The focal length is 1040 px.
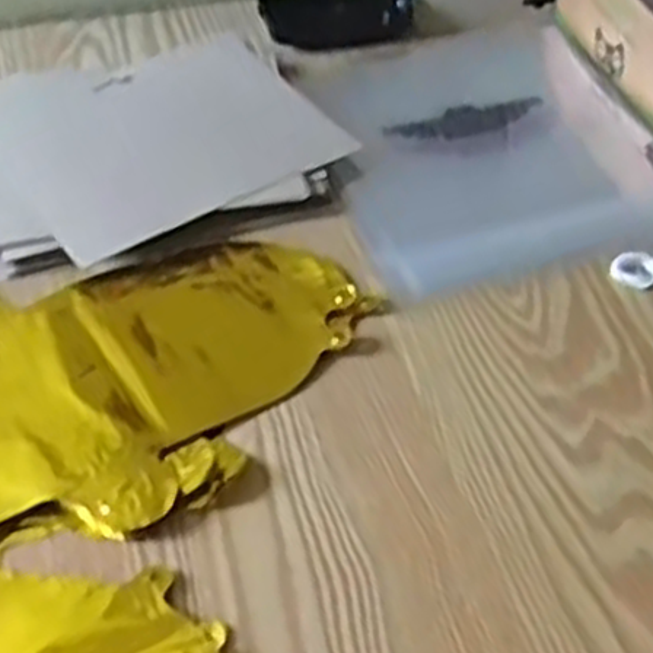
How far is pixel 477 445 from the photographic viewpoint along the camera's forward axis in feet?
1.680

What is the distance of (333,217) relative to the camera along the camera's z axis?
0.649m

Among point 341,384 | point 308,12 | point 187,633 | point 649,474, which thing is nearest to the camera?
point 187,633

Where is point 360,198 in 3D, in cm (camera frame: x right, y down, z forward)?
(2.3, -7.9, 65.9)

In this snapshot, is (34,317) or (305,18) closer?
(34,317)

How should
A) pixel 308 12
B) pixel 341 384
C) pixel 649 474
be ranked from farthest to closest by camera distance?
pixel 308 12, pixel 341 384, pixel 649 474

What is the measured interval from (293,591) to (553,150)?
35.6cm

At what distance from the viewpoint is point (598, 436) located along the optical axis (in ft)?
1.678

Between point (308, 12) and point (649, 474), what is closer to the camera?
point (649, 474)

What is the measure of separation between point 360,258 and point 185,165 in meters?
0.138

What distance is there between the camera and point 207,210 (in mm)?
658

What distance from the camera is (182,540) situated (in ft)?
1.593

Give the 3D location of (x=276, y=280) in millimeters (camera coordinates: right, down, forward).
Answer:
(-27, -25, 598)

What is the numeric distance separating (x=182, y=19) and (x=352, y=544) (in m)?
0.500

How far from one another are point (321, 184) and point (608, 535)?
0.293 metres

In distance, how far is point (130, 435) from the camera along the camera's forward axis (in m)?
0.525

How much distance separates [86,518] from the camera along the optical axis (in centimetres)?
49.3

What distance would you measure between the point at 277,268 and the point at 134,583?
21.2cm

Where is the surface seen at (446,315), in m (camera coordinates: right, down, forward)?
(0.068, -0.006, 0.580)

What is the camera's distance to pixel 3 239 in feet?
2.099

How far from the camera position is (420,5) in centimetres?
80.7

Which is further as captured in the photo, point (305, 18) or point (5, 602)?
point (305, 18)

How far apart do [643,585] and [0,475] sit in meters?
0.306
